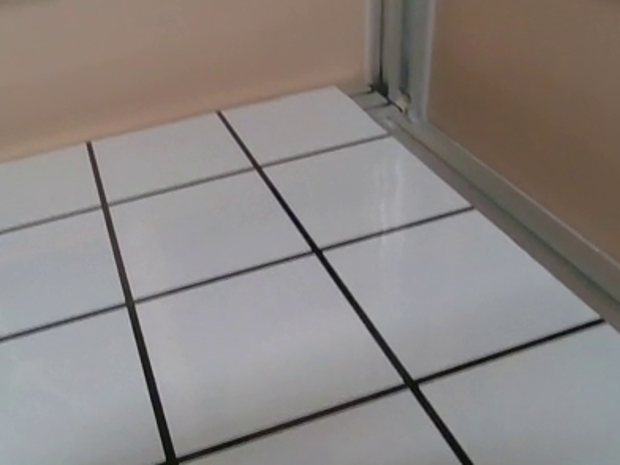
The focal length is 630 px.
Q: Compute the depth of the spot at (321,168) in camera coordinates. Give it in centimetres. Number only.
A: 40.7
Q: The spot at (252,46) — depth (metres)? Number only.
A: 0.506
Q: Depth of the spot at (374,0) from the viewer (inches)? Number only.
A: 20.6
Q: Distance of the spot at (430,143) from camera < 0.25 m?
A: no
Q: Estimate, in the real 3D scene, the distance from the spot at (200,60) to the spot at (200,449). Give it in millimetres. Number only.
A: 344
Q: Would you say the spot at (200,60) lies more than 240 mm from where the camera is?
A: yes
